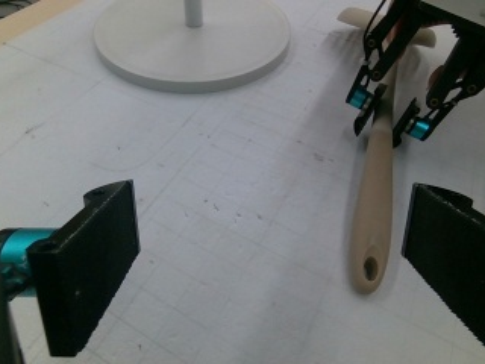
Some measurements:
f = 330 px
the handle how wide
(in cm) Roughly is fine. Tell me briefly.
I'd say 2cm.
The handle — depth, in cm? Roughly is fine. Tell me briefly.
Looks like 21cm.
